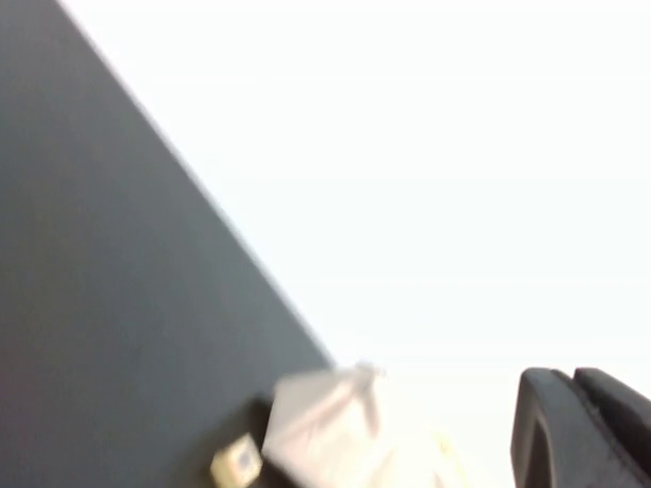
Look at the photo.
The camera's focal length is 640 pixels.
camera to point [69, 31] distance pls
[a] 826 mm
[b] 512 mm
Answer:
[b]
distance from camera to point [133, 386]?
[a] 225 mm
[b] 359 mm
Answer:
[b]
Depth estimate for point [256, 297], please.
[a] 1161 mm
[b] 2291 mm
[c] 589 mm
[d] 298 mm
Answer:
[c]
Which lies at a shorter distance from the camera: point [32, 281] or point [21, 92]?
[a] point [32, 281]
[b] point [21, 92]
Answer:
[a]
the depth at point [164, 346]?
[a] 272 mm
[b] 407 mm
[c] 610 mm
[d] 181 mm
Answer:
[b]
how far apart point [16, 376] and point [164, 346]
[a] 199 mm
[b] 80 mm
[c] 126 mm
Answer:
[c]
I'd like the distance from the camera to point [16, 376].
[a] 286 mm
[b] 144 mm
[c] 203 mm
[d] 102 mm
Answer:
[a]
